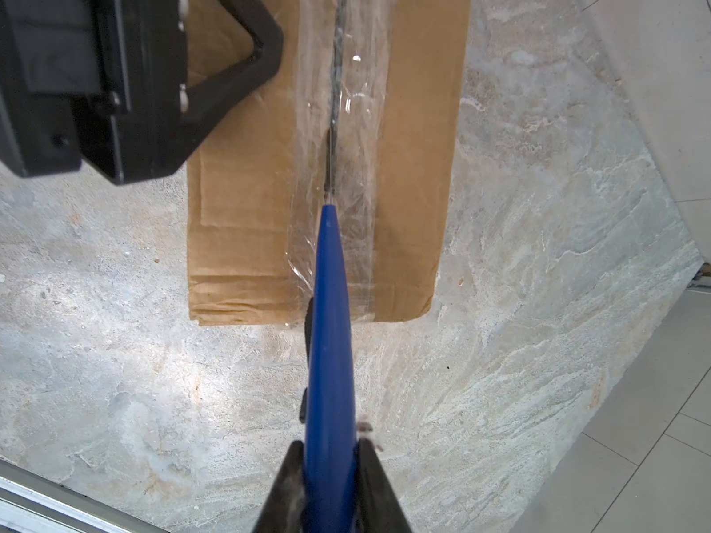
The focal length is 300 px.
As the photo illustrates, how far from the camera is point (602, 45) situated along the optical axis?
41.2cm

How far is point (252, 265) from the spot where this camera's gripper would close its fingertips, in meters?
0.082

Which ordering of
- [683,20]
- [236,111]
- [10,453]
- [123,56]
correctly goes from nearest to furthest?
1. [123,56]
2. [236,111]
3. [10,453]
4. [683,20]

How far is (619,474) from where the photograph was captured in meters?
0.483

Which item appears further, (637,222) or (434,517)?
(637,222)

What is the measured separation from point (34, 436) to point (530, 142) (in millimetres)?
586

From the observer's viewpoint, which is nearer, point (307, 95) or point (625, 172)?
point (307, 95)

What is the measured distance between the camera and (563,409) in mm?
471

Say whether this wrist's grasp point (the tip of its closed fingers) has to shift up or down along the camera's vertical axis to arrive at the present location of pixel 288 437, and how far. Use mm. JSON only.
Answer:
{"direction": "down", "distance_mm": 122}

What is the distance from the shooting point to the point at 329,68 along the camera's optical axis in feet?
0.457

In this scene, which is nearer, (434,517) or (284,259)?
(284,259)

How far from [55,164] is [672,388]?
751 millimetres

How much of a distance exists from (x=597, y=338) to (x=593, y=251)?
0.405 feet

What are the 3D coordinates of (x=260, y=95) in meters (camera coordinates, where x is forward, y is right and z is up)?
(0.130, -0.042, 0.069)

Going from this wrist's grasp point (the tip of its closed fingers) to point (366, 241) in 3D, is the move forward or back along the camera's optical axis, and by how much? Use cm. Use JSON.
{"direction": "forward", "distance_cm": 6.4}

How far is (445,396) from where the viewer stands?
1.274 ft

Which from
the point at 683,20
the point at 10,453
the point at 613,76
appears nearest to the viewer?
the point at 10,453

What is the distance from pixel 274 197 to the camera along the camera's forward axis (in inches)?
5.37

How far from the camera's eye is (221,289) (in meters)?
0.132

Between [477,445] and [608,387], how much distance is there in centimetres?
24.5

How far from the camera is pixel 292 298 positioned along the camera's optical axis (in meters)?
0.143

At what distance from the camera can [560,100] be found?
0.397 meters

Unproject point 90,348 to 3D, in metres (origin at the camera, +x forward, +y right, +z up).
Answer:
(0.240, -0.238, -0.068)

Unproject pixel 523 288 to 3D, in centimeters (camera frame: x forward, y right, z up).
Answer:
(41.3, 21.4, -2.9)

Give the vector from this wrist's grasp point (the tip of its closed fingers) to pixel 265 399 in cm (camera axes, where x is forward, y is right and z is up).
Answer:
(21.3, -8.6, -7.6)

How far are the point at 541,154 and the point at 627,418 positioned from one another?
0.437 metres

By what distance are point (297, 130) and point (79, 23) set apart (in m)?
0.081
